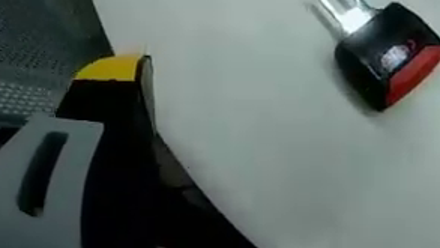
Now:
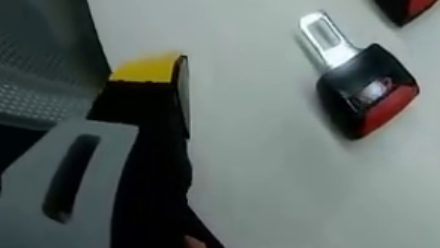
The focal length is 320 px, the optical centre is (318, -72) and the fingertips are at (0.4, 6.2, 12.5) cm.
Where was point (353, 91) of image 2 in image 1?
[374, 57]
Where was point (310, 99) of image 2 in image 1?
[328, 69]
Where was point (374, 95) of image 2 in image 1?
[397, 59]
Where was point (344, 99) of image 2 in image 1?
[365, 66]
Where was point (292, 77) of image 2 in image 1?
[308, 46]
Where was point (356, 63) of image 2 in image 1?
[375, 26]
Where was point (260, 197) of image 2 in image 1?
[280, 180]
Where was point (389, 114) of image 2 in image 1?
[415, 80]
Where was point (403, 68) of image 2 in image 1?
[426, 27]
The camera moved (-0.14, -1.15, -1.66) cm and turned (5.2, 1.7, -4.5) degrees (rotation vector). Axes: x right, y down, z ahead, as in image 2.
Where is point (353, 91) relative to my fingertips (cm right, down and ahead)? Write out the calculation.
Match in image 1: (374, 57)
Lens distortion: too large to triangulate
Estimated depth ≈ 17.6 cm
Right of the camera ≈ 2.2 cm
Down from the camera ≈ 10.0 cm
Offset = (right, down, depth) - fingertips = (2.2, 10.0, 17.6) - (0.4, 6.2, 12.5) = (1.8, 3.8, 5.1) cm
If I closed now, would that point be between the fingertips? no
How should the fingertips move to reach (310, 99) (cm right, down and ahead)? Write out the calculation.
Match in image 1: (328, 69)
Lens distortion: too large to triangulate
Estimated depth ≈ 19.0 cm
Right of the camera ≈ -0.5 cm
Down from the camera ≈ 11.4 cm
Offset = (right, down, depth) - fingertips = (-0.5, 11.4, 19.0) - (0.4, 6.2, 12.5) = (-0.9, 5.2, 6.5) cm
If I closed now, would that point be between the fingertips? no
